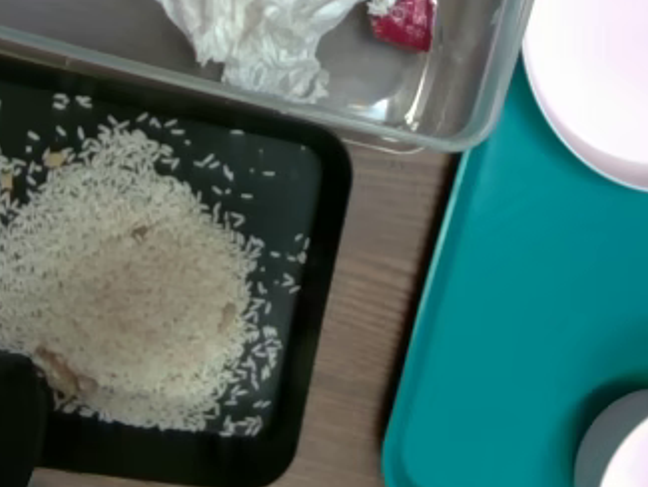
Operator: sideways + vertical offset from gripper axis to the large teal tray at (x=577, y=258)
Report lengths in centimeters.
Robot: right 13.5 centimeters, down 15.1 centimeters
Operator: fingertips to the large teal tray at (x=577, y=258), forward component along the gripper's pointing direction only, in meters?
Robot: 0.256 meters
